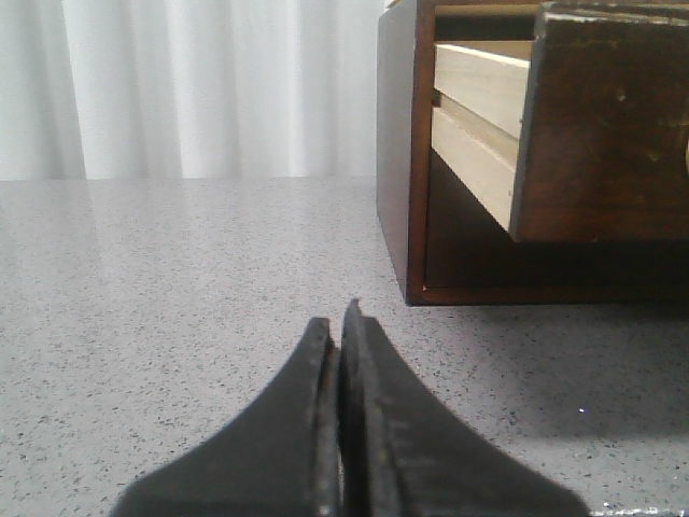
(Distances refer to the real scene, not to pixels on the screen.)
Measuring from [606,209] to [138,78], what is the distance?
0.706 meters

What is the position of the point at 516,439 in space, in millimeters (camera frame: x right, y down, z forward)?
(80, 97, 250)

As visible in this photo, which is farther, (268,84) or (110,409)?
(268,84)

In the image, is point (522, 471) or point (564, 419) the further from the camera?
point (564, 419)

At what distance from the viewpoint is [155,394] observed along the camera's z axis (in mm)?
283

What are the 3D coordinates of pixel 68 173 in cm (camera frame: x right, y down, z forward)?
(-41.2, -9.0, 79.2)

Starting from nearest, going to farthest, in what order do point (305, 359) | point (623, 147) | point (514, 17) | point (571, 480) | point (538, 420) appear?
point (305, 359) < point (623, 147) < point (571, 480) < point (538, 420) < point (514, 17)

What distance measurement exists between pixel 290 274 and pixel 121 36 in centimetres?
48.9

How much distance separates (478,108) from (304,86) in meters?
0.562

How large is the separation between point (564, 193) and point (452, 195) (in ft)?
0.550

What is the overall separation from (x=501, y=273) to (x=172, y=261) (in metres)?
0.281

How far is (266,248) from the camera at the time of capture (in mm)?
498

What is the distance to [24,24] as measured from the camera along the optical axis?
71.8 cm

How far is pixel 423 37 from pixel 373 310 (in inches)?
7.22

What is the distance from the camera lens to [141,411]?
26.9 centimetres

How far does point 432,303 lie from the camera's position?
37.8 cm

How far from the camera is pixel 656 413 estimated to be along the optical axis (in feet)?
0.877

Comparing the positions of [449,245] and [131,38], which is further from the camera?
[131,38]

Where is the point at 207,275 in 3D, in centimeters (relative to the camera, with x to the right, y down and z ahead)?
(-11.4, 3.4, 43.7)

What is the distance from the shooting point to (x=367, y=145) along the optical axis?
0.798 metres

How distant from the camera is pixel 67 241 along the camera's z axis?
52.4 cm

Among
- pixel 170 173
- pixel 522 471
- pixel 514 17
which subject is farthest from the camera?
pixel 170 173

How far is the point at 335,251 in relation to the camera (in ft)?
1.609
